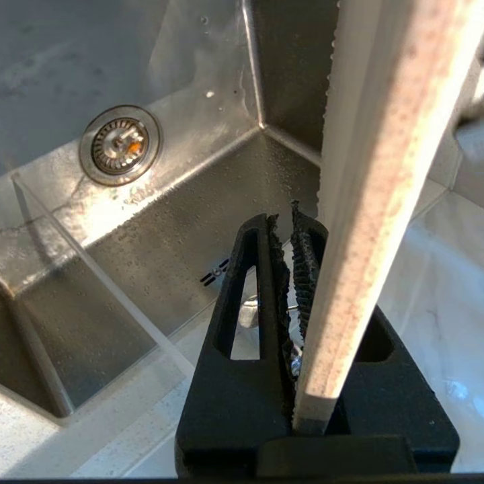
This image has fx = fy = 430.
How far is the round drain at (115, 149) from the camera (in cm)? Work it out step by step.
Real size ~ 11.8 cm
Edges: (95, 181), (143, 109)
Size in pixels = sqrt((143 - 95)**2 + (181 - 109)**2) = 87 px
Distance from the camera = focal length * real size / size in pixels = 430 * 11.8 / 87 = 58.3 cm
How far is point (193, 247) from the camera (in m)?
0.622
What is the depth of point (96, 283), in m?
0.600
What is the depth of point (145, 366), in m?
0.538
